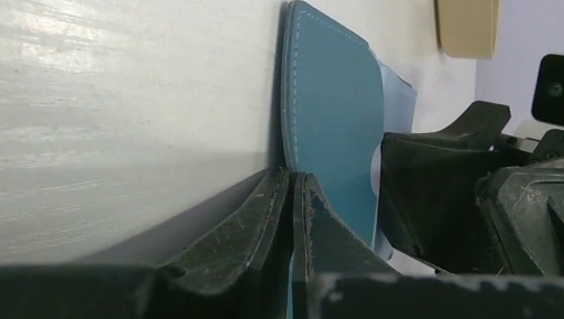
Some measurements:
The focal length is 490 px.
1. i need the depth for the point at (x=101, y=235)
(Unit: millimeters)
~95 millimeters
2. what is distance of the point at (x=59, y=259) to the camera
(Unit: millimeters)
~87 millimeters
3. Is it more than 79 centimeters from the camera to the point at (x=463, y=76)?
No
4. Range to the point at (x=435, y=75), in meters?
~0.404 meters
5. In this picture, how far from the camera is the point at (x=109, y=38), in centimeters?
~9.1 centimeters
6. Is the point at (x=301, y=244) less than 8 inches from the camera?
Yes
